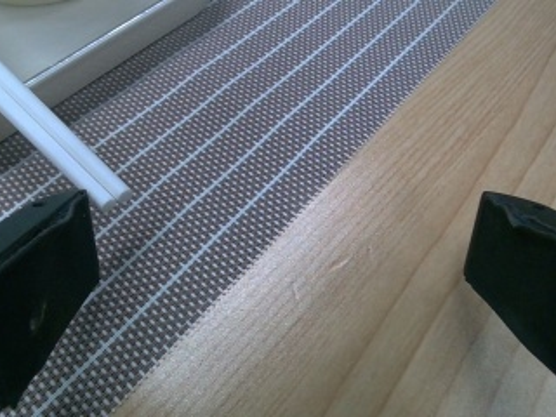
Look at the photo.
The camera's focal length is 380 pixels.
The camera is separated from pixel 395,30 by 15.6 centimeters.
A straight line from pixel 271,357 to the chopsticks @ 19,112 would be 8.5 centimeters long.
Relative to the camera, the chopsticks @ 19,112 sits at a depth of 8.5 centimeters.
Pixel 11,108 and pixel 96,320 sit about 5.6 centimeters from each other.
From where the picture was taken, pixel 235,188 is about 11.6 centimeters away.
The segment joining pixel 235,188 and pixel 395,30 has a length of 9.9 centimeters.
Pixel 271,357 is at a depth of 9.5 centimeters.
